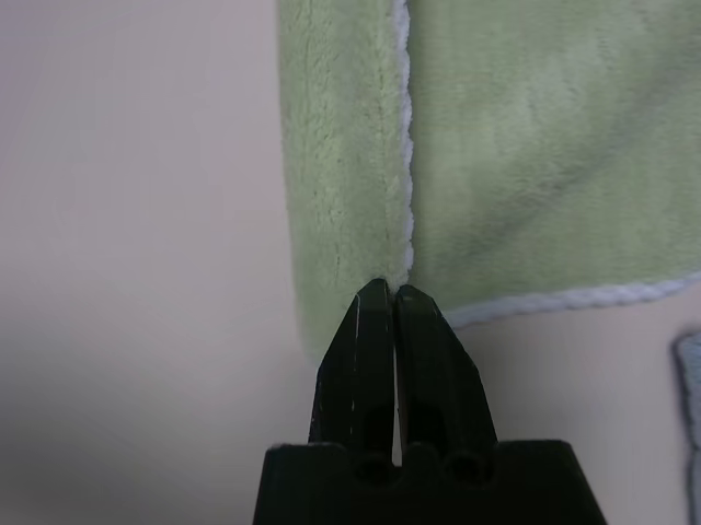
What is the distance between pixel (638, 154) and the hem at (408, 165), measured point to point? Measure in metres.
0.087 m

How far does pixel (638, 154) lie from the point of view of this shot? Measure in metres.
0.153 m

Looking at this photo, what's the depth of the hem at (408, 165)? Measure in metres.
0.135 m

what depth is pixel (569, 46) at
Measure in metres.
0.147 m

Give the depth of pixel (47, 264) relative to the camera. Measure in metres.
0.156 m

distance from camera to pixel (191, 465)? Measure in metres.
0.169 m

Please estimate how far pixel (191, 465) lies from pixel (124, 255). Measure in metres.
0.086 m

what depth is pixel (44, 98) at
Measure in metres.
0.149 m

